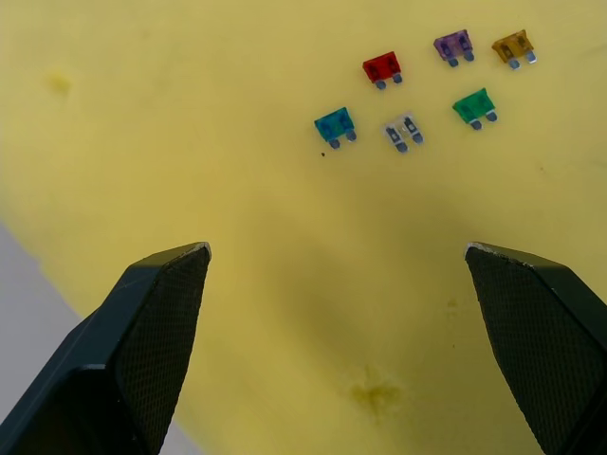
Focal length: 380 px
Q1. Please compute the straight-line distance between the surface at (579,336) and the small fuses near (384,68). Reply in plain English.
A1. About 18.3 cm apart.

Q2. How far away from the viewer does the small fuses near (384,68) sit? Reply in plain English.
A2. 21.0 cm from the camera.

Q3. From where this photo was taken, how far away is the surface at (427,70)? Reply in plain English.
A3. That's 20.9 cm.

Q4. i need the depth for the surface at (499,33)
Reply in plain English.
A4. It's about 21.0 cm away.

